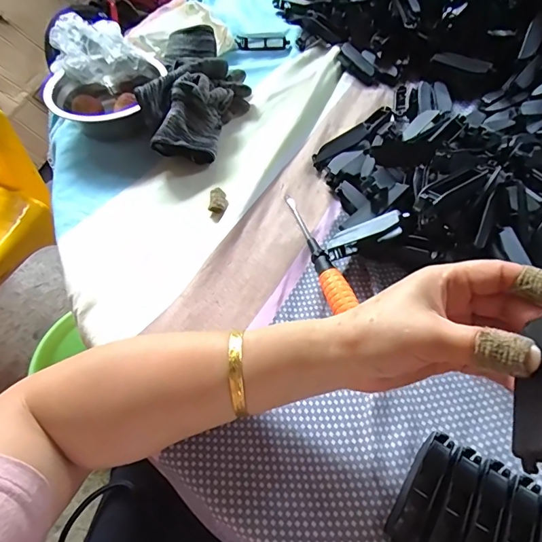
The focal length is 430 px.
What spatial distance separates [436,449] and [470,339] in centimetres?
9.9

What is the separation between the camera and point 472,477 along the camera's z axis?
0.873ft

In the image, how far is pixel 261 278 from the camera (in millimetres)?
373

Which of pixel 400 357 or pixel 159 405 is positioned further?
pixel 159 405

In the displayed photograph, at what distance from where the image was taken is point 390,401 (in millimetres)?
308

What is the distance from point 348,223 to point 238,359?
0.176 metres

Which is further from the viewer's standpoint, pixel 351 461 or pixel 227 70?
pixel 227 70

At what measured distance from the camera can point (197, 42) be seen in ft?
1.814

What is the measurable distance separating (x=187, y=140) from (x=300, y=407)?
30.2cm

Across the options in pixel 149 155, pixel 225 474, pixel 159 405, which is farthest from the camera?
pixel 149 155

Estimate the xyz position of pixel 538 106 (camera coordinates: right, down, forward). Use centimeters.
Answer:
(29.7, -18.3, 47.5)

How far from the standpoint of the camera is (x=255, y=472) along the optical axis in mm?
285

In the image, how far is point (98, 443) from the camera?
26.1cm

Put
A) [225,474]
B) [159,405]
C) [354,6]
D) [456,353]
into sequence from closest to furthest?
1. [456,353]
2. [159,405]
3. [225,474]
4. [354,6]

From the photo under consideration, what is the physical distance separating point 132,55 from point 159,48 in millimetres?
58

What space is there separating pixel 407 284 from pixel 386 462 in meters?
0.127

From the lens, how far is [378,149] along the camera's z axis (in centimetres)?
40.3

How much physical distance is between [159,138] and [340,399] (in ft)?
1.028

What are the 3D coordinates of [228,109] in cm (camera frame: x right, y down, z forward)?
(-5.1, -19.3, 51.1)

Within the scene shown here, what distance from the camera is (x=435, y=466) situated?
0.270m

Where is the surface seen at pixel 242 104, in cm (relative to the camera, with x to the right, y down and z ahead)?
(-3.4, -20.3, 52.1)

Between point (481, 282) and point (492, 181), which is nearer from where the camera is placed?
point (481, 282)

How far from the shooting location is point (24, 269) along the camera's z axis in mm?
1454
